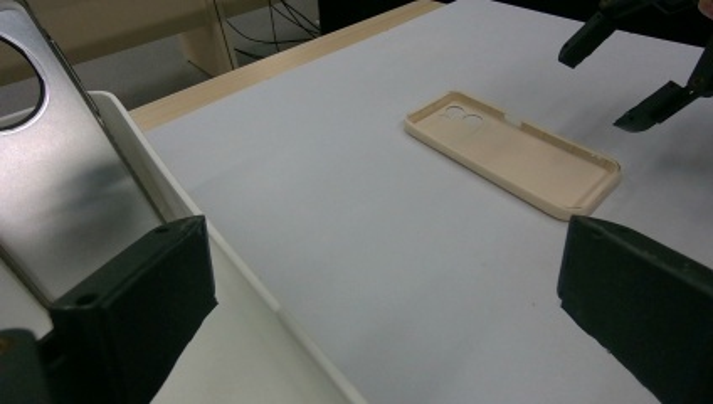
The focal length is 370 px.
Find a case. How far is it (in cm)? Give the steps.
Position in the image: (512, 152)
Edges: (413, 113), (604, 198)
Span in pixels = √((604 − 413)² + (198 − 113)²) = 209 px
Physical span ≈ 17.2 cm
Depth = focal length × physical span / span in pixels = 370 × 17.2 / 209 = 30.4 cm
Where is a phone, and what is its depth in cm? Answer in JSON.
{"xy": [59, 177], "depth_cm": 21.0}
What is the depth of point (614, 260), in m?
0.073
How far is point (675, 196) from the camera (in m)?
0.269
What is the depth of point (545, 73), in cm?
40.6
